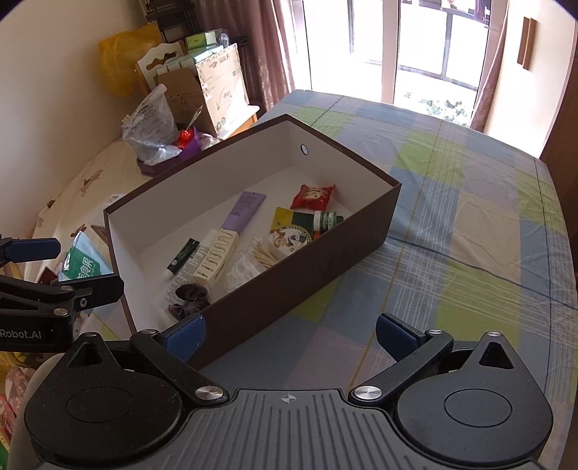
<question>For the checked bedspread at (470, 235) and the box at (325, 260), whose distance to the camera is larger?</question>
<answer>checked bedspread</answer>
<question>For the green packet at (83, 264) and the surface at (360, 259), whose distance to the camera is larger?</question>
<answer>green packet at (83, 264)</answer>
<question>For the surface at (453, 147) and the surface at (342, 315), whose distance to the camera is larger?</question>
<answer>surface at (453, 147)</answer>
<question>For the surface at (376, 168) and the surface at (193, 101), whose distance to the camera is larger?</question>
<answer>surface at (193, 101)</answer>
